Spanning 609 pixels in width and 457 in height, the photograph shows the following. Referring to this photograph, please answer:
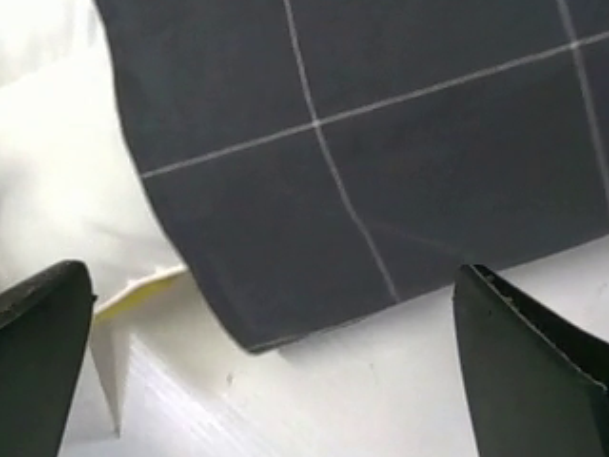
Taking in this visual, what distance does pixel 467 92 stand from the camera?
0.816ft

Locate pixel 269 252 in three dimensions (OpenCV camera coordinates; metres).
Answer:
(-0.014, 0.009, 0.294)

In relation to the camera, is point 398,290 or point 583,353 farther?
point 398,290

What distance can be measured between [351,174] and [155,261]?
3.57 inches

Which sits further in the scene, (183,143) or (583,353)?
(183,143)

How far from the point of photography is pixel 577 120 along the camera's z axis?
246 millimetres

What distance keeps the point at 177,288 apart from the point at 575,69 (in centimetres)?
22.4

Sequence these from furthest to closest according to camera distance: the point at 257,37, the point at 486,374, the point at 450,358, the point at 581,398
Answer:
the point at 450,358, the point at 257,37, the point at 486,374, the point at 581,398

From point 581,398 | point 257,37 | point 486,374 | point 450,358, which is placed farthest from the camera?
point 450,358

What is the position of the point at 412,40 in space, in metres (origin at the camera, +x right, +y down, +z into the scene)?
(0.037, -0.064, 0.252)

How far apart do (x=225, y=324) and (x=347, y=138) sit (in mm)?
101

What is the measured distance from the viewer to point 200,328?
377 millimetres

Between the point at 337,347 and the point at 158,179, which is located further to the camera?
the point at 337,347

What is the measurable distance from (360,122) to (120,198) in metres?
0.100

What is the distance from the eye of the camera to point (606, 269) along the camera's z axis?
1.061 ft

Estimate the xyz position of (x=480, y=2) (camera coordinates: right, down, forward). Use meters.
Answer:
(0.058, -0.075, 0.243)

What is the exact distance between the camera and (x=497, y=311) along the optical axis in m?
0.119

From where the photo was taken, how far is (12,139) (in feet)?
1.007

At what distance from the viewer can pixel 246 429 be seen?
1.215 feet

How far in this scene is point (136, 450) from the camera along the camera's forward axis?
0.388 meters

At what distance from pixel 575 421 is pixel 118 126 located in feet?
0.774

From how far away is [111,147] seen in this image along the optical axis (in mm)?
291
